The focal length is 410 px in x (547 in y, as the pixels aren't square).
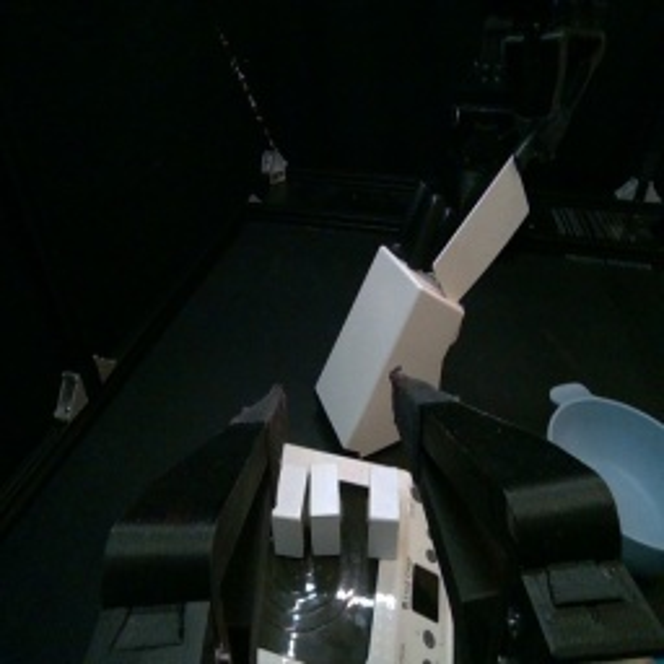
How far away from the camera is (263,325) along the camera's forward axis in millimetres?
554

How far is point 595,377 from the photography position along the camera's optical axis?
0.485 m

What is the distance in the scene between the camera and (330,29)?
0.847 meters

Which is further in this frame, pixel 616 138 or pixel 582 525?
pixel 616 138

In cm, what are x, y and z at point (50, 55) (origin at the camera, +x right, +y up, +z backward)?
(-28.2, 21.0, -40.3)

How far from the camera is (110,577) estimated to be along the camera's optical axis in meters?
0.069

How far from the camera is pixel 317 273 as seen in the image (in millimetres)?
642

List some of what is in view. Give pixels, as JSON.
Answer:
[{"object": "knife holder", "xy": [387, 343]}]

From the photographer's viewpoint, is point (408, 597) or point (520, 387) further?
point (520, 387)

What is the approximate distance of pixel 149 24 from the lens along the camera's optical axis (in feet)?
1.764

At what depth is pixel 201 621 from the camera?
6.8 cm

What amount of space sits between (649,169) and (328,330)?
75.6 centimetres

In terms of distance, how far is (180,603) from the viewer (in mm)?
69

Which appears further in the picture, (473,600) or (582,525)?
(473,600)

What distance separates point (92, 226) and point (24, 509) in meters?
0.232

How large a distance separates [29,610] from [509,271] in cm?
66.1

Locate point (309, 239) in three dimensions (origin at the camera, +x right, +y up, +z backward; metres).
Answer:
(-0.041, 0.126, -0.716)

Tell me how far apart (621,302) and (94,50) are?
2.404 ft
